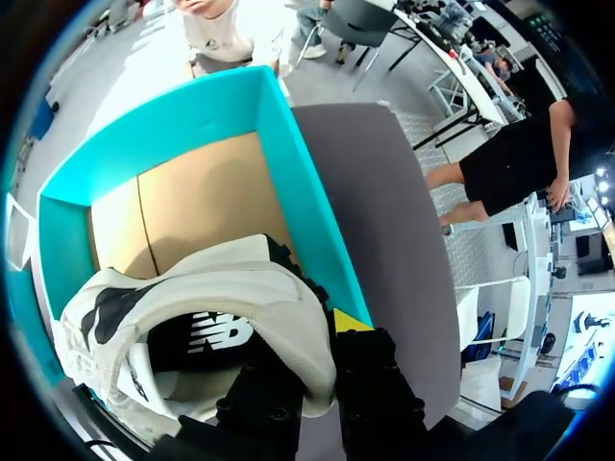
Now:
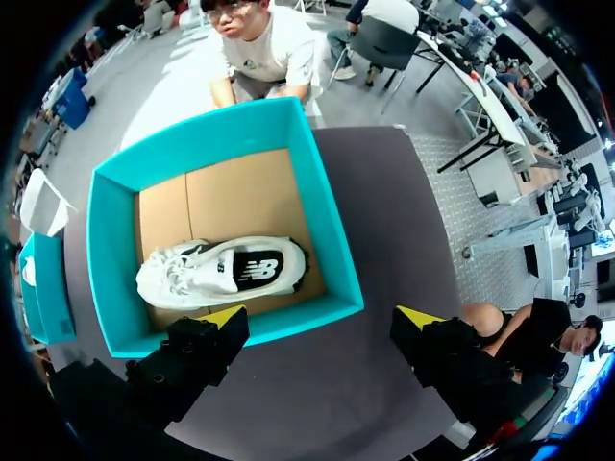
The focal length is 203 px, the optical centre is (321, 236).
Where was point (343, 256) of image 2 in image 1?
[346, 278]
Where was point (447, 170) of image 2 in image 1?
[422, 147]
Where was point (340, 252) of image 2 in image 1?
[340, 271]
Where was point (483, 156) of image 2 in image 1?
[460, 133]
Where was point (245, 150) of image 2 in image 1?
[204, 138]
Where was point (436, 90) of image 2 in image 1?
[409, 68]
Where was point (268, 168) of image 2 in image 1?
[233, 158]
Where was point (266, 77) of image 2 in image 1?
[230, 57]
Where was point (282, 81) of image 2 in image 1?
[248, 60]
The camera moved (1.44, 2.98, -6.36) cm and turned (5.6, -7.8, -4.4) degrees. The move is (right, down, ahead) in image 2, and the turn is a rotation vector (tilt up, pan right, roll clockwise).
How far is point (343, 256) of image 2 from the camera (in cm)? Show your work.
Match in image 1: (346, 278)
Lens distortion: small
Without the rotation = (346, 278) rotated by (-5.6, 7.8, 4.4) degrees = (371, 304)
Disparity in y = 304 - 256 = 48 px
Pixels from centre = 304 - 236 = 68 px
Depth = (focal length × move down - pixels from centre × move ahead) / disparity = (203 × 2.98 - 68 × (-6.36)) / 48 = (604.94 - (-432.48)) / 48 = 1037.42 / 48 = 21.6 cm
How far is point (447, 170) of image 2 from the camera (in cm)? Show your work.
Match in image 1: (422, 147)
Lens distortion: too large to triangulate
Estimated depth ≈ 151.7 cm
